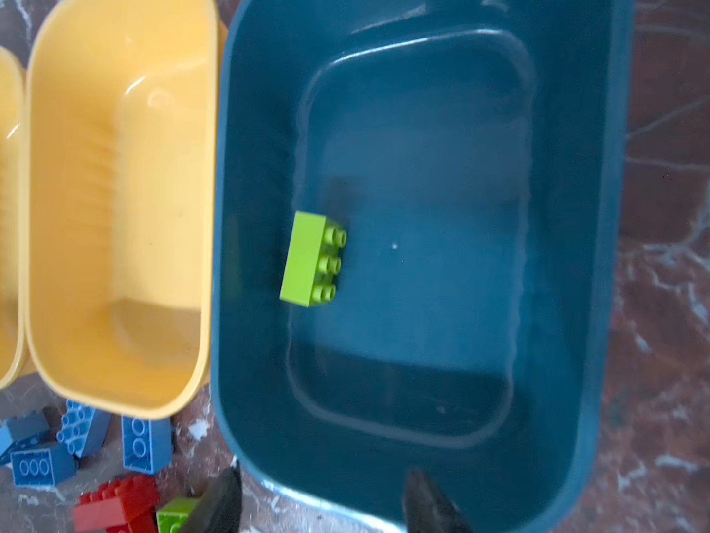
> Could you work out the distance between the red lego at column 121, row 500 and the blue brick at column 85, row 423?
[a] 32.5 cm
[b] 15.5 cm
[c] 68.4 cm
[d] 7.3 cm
[d] 7.3 cm
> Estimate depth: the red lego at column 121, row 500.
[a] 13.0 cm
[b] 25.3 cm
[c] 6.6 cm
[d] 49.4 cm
[b] 25.3 cm
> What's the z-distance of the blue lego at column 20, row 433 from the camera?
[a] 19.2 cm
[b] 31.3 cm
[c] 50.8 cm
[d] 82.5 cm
[b] 31.3 cm
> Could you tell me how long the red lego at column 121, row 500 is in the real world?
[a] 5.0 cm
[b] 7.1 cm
[b] 7.1 cm
